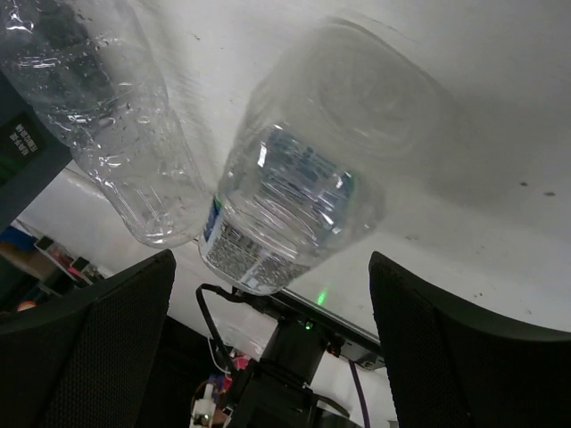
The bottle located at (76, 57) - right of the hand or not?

No

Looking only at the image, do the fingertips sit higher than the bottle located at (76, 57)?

No.

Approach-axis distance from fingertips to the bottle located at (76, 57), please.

2.9 inches.

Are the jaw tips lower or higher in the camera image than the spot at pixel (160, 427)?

Higher.

